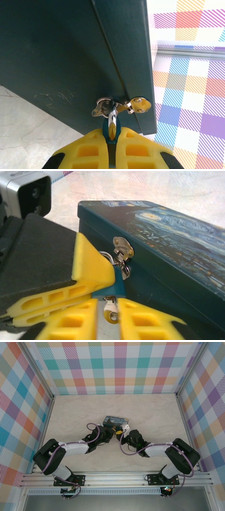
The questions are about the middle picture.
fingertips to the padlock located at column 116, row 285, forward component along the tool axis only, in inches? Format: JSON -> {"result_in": 0.4}
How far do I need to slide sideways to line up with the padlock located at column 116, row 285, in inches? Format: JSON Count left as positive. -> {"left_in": -0.2}
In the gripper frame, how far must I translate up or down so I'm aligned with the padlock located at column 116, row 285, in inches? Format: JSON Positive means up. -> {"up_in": 0.3}
